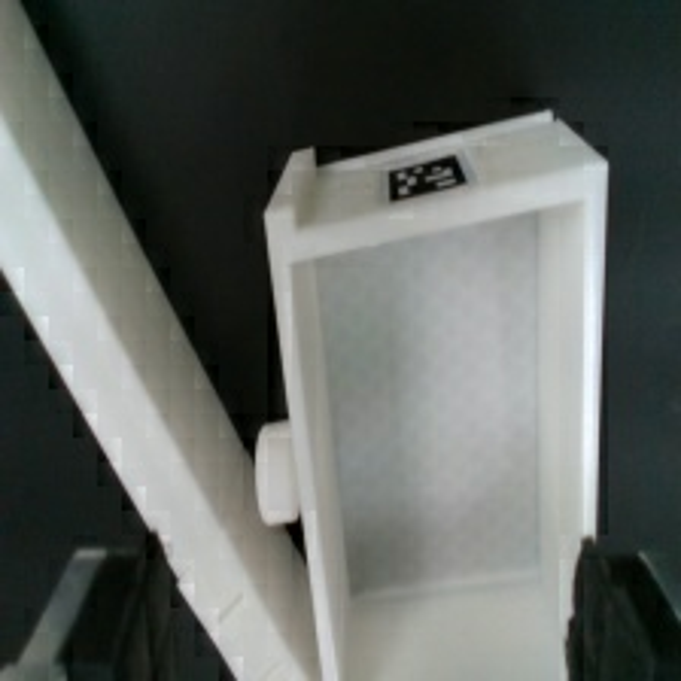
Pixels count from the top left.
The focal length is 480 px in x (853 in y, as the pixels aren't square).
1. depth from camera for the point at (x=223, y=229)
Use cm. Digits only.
16.8
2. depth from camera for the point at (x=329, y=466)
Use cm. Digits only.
16.9
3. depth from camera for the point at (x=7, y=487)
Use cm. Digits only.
19.6
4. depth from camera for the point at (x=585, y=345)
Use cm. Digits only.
12.4
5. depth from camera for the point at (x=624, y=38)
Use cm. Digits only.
14.7
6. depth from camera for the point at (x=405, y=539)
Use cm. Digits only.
18.8
